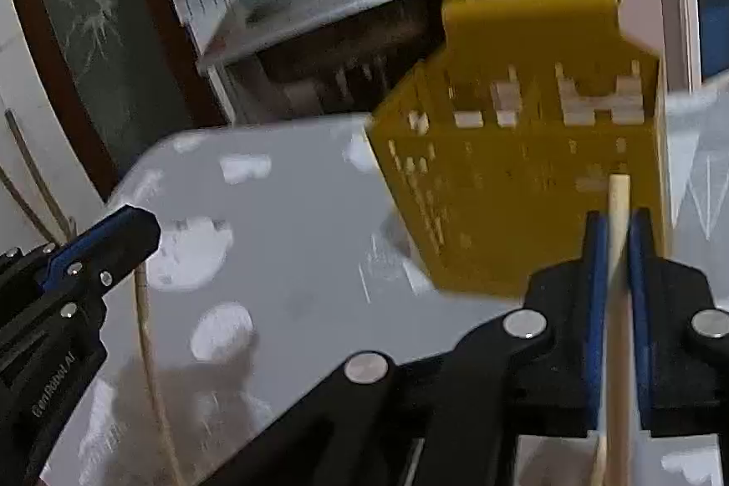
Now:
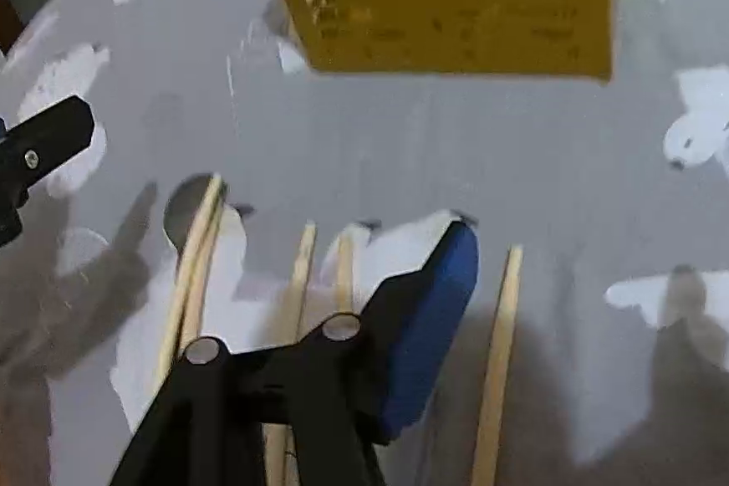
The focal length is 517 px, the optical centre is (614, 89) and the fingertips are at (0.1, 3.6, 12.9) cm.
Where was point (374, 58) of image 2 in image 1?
[485, 286]
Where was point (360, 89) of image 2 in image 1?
[478, 308]
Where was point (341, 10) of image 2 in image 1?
[452, 237]
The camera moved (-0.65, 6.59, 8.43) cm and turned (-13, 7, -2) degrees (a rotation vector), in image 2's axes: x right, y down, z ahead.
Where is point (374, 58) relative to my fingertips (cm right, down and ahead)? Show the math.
Same point in image 1: (485, 286)
Lens distortion: too large to triangulate
Depth: about 22.0 cm
Right of the camera: about -11.1 cm
Down from the camera: about -1.4 cm
From the fingertips = (right, down, depth) - fingertips = (-11.1, -1.4, 22.0) - (0.1, 3.6, 12.9) = (-11.2, -5.0, 9.1) cm
Is that point where the fingertips would close? no
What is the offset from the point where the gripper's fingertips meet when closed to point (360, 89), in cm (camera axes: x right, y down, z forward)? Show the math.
Same point in image 1: (478, 308)
Lens distortion: too large to triangulate
Depth: about 21.7 cm
Right of the camera: about -11.7 cm
Down from the camera: about 0.0 cm
From the fingertips = (right, down, depth) - fingertips = (-11.7, 0.0, 21.7) - (0.1, 3.6, 12.9) = (-11.8, -3.6, 8.8) cm
Is that point where the fingertips would close? no
